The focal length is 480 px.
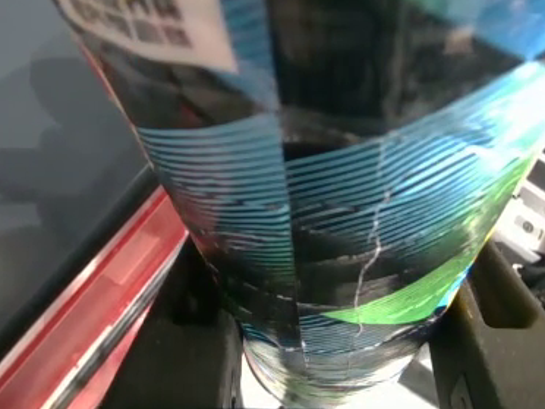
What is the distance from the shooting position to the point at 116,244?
0.683 feet

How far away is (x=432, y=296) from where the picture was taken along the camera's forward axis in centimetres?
7.6

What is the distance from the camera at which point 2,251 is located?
0.191m

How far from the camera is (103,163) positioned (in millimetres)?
211

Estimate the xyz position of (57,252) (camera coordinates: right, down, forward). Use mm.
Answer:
(-89, 20, 199)

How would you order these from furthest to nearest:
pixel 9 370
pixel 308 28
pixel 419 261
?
pixel 9 370 → pixel 419 261 → pixel 308 28

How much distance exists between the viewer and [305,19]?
1.42 inches

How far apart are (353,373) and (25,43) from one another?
0.681 feet

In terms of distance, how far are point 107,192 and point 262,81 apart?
0.183 metres

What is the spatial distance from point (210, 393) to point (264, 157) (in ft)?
0.133

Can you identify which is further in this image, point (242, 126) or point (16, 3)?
point (16, 3)

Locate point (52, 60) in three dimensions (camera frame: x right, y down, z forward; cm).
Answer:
(-10.0, -6.5, 21.9)

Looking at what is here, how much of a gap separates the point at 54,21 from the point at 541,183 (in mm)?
398

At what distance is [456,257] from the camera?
6.7 cm

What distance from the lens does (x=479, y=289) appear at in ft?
0.292

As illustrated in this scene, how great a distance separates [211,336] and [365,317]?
1.02 inches

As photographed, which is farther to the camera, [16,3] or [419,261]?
[16,3]

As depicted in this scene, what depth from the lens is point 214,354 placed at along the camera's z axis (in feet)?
0.254

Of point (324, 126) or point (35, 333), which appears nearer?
point (324, 126)

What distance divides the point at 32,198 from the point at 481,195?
0.620 feet

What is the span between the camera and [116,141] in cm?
21.6

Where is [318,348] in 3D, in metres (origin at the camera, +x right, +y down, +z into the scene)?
(0.008, 0.026, 0.085)

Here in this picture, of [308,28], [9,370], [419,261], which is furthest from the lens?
[9,370]
